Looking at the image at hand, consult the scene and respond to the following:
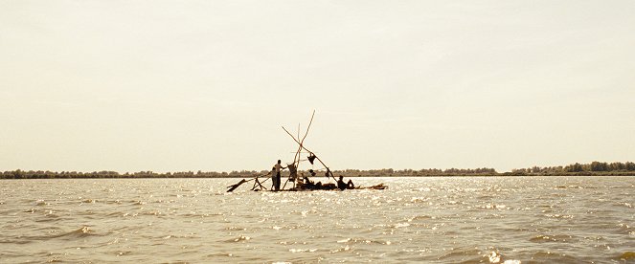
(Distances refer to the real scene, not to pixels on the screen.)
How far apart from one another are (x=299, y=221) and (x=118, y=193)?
32583mm

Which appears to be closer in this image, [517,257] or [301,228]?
[517,257]

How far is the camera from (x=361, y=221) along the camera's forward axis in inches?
771

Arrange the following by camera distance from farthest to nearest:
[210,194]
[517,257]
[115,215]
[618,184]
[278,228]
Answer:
[618,184] → [210,194] → [115,215] → [278,228] → [517,257]

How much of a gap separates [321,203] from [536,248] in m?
19.1

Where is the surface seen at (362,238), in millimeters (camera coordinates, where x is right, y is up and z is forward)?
(1226, -2908, 14656)

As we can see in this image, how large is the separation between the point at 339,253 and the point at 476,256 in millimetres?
3010

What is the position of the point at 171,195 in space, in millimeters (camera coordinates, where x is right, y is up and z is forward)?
(-11799, -5162, 43625)

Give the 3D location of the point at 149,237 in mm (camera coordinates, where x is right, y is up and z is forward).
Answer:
(-4729, -2986, 15188)

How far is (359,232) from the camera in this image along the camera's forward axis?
16.1 meters

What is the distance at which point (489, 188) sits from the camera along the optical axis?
179 feet

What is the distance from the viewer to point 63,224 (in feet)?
61.6

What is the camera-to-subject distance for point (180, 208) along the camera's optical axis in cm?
2752

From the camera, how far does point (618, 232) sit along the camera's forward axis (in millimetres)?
15406

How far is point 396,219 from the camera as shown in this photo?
66.6 ft

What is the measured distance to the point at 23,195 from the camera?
42281mm

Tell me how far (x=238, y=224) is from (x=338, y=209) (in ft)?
27.2

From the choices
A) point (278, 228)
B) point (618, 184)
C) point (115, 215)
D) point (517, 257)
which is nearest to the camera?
point (517, 257)

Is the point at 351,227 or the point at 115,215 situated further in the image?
the point at 115,215

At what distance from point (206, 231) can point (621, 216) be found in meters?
15.2

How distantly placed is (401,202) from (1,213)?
20.5 m

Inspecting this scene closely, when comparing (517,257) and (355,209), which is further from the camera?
(355,209)

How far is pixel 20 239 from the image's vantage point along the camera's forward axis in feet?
48.3
